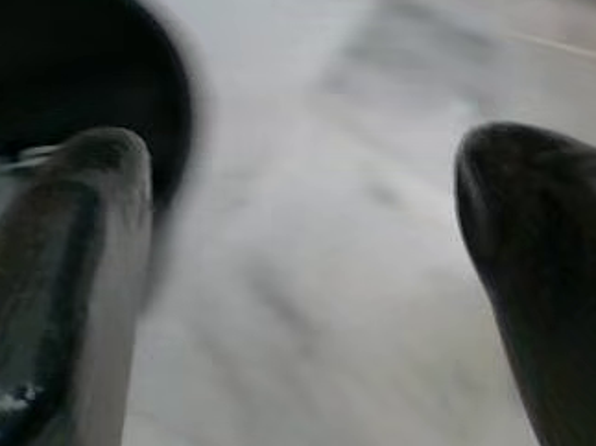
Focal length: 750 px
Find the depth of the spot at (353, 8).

87.5 cm.

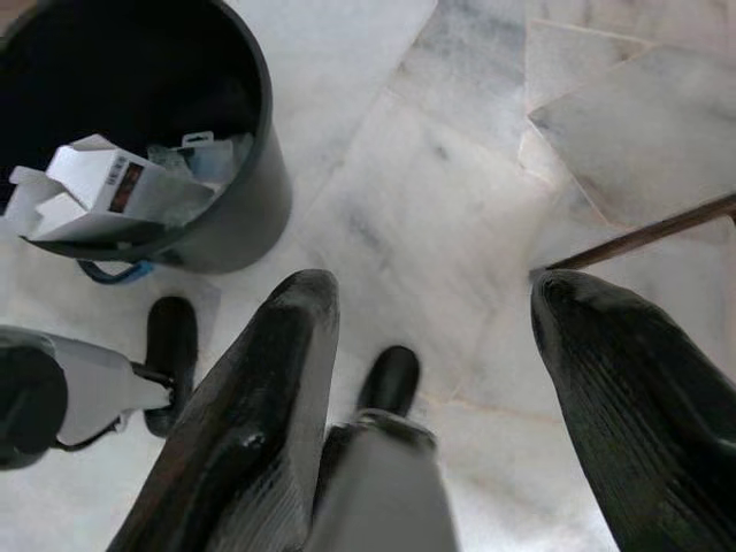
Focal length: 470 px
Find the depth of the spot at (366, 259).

67.9 cm.

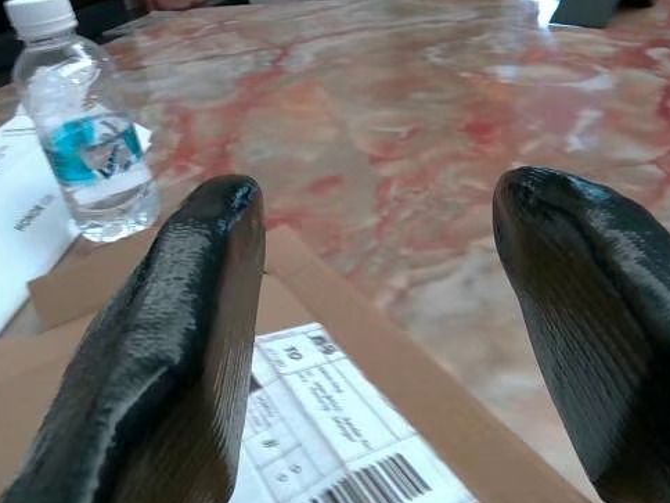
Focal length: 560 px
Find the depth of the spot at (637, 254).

6.4 cm.

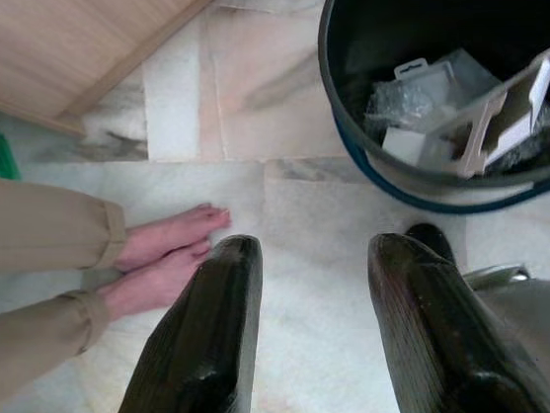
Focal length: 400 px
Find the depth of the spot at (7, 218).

45.2 cm.

